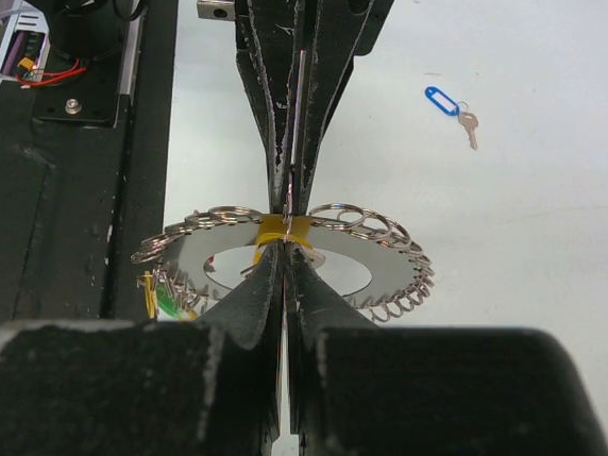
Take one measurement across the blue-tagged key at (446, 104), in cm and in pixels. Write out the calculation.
Actual size ≈ 5.0 cm
Opposite edges: (426, 88), (458, 114)
Apparent size = √((458 − 426)² + (114 − 88)²) = 41 px
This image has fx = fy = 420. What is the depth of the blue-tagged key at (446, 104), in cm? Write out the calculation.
Depth = focal length × actual size / apparent size = 420 × 5.0 / 41 = 51.2 cm
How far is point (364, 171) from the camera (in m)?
0.431
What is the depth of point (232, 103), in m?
0.436
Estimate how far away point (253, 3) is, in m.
0.134
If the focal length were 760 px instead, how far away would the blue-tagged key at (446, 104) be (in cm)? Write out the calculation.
Depth = focal length × actual size / apparent size = 760 × 5.0 / 41 = 92.7 cm
